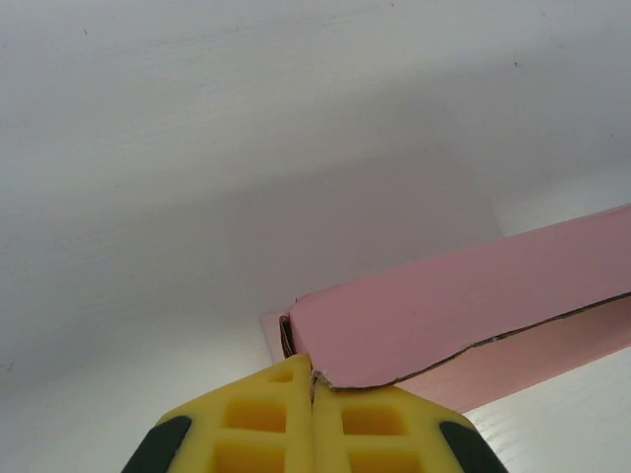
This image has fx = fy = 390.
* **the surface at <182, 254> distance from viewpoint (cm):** 20.0
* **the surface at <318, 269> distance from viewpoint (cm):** 21.0
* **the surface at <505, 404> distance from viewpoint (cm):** 20.9
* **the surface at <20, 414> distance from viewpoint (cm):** 17.1
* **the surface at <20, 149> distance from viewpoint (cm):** 19.8
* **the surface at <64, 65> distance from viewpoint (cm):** 21.2
